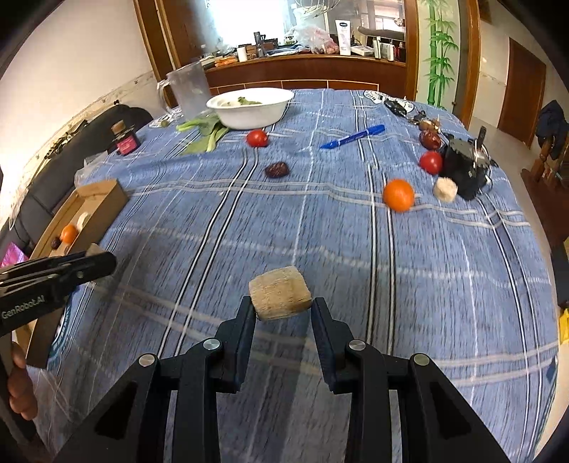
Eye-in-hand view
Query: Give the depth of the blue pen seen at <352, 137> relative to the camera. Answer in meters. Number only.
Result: 0.273
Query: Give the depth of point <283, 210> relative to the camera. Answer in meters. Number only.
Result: 0.206
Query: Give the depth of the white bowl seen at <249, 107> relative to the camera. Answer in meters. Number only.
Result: 0.278
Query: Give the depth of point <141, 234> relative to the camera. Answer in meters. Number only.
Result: 0.217
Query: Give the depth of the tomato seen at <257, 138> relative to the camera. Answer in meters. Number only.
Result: 0.275
